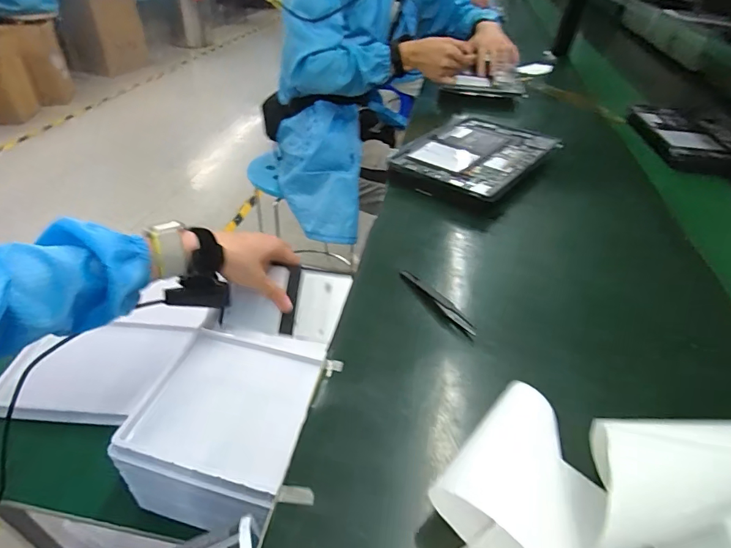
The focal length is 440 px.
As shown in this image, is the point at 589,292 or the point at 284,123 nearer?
the point at 589,292

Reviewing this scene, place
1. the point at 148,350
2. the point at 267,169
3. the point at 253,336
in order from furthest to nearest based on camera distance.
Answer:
the point at 267,169 → the point at 148,350 → the point at 253,336

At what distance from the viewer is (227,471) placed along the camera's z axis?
1.327 feet

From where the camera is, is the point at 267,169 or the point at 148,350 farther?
the point at 267,169

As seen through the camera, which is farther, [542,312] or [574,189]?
[574,189]

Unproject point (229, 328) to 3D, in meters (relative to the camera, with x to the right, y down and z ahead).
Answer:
(-0.173, 0.069, 0.554)

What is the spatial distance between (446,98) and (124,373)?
0.814 meters

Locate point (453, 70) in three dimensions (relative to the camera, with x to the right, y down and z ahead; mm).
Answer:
(186, -428, 928)

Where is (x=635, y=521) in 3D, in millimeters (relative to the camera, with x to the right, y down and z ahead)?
(147, 135, 239)

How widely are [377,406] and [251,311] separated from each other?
0.270 m

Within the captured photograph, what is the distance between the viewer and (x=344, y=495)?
28.6 cm

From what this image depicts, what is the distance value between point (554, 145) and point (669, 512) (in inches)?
23.41

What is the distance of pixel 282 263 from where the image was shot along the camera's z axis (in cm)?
55.6

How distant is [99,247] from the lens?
402mm

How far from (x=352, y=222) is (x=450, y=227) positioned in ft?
1.868

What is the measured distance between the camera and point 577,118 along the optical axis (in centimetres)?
89.1

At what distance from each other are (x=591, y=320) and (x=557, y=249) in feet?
0.399

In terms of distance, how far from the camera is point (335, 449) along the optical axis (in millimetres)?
311

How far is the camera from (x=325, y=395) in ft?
1.146

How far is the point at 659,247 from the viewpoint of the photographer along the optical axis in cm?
50.5

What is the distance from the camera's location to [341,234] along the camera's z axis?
3.581ft

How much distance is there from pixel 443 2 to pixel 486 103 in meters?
0.492

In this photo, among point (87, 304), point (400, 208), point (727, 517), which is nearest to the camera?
point (727, 517)
